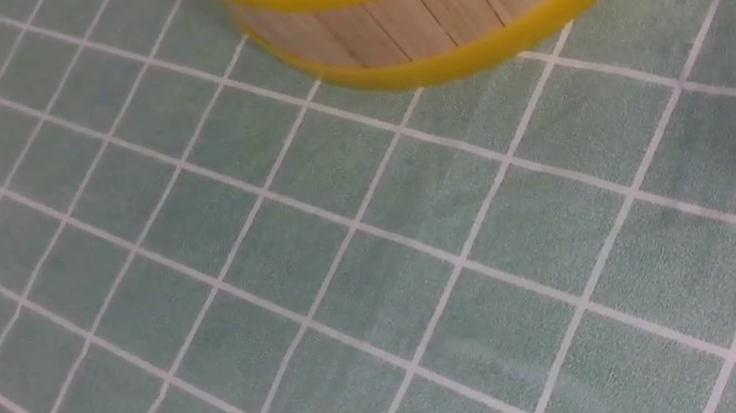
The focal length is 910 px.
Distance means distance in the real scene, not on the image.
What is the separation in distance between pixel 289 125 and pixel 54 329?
13.3 cm

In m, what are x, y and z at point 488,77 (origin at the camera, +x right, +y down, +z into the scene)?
(0.044, -0.047, 0.334)

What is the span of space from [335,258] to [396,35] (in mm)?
83

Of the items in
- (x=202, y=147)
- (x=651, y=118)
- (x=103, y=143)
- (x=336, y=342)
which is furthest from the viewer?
(x=103, y=143)

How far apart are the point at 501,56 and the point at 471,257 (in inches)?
3.00

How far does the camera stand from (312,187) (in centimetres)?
35.7

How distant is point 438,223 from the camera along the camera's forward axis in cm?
32.0

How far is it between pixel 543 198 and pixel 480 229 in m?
0.024

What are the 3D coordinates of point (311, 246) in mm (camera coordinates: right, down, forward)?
(-21, 15, 346)

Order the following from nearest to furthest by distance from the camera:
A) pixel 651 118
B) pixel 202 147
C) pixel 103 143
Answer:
1. pixel 651 118
2. pixel 202 147
3. pixel 103 143

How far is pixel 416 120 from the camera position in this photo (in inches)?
13.53

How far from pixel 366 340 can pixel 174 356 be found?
86 mm

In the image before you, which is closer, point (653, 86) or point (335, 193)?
point (653, 86)

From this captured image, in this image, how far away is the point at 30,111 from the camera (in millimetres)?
465

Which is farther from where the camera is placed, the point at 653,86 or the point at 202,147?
the point at 202,147

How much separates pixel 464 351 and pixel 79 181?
215 millimetres

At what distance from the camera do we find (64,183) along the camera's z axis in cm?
43.3

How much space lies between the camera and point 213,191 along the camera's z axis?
0.384m

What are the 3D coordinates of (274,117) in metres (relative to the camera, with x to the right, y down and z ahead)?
(-0.037, -0.036, 0.382)

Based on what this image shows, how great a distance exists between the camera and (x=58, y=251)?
417mm

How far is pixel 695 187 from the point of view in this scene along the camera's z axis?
0.277 m

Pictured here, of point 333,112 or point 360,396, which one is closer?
point 360,396

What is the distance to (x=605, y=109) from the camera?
30.4 centimetres
